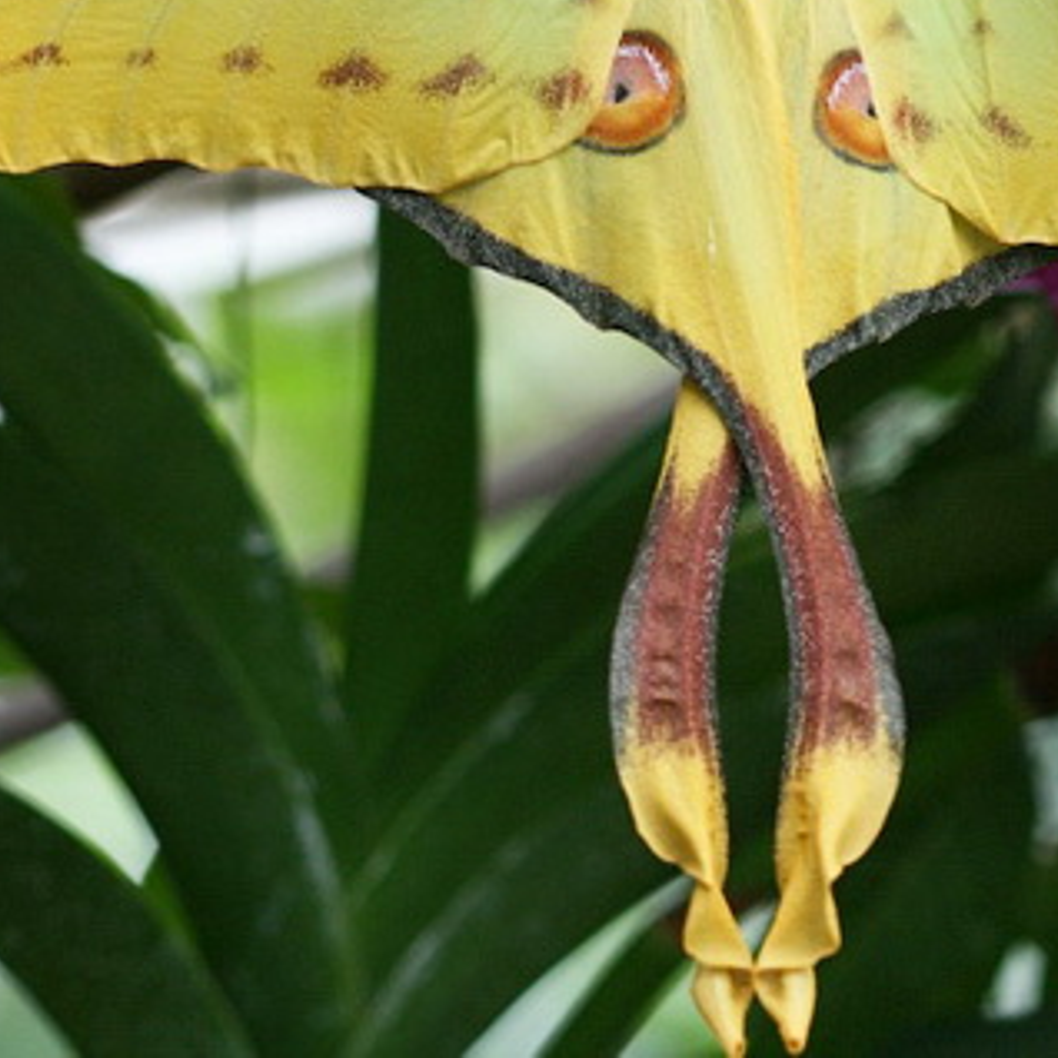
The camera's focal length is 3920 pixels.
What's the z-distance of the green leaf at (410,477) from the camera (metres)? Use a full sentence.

The green leaf at (410,477) appears at a camera distance of 0.469 metres.

